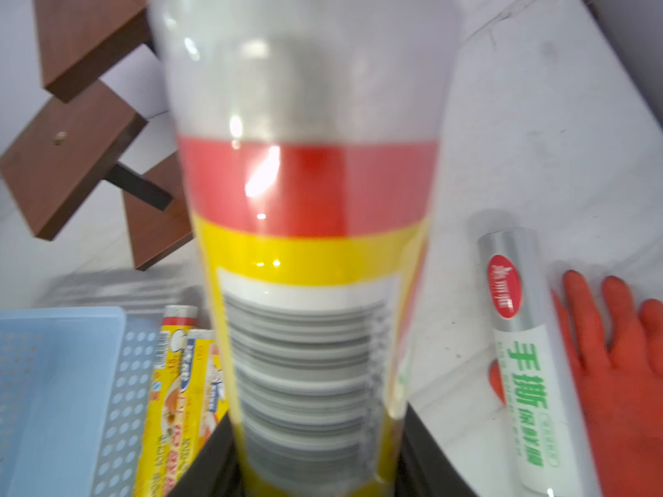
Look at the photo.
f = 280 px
**what depth is point (75,271) at
In millimeters, please. Tell me briefly.**
Close to 456 mm.

**what depth is point (461,355) at
In millimeters, please. Tell me briefly.**
Close to 283 mm.

**what depth is point (214,283) at
In millimeters, please. Tell me briefly.**
Close to 62 mm.

